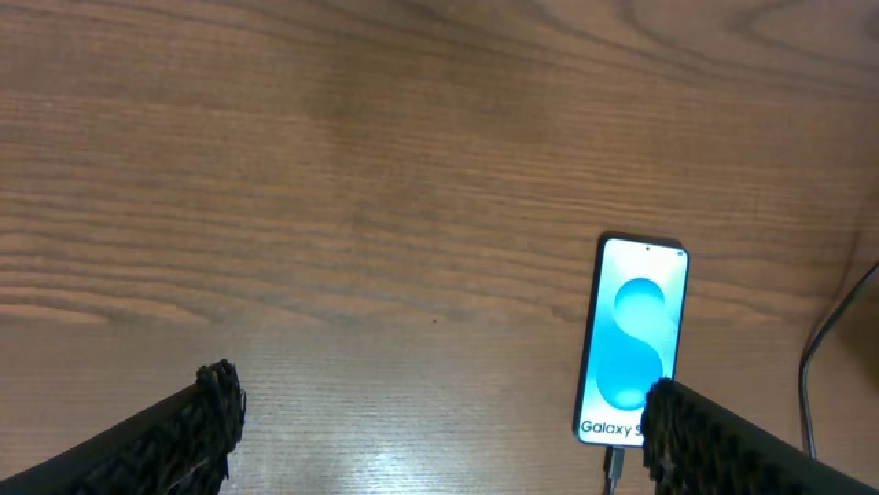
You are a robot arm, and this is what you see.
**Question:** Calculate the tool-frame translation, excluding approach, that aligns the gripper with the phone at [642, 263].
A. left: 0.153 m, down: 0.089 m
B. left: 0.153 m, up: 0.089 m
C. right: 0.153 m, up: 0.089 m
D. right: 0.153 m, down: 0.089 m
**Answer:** D

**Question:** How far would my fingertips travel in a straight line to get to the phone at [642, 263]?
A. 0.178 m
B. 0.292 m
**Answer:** B

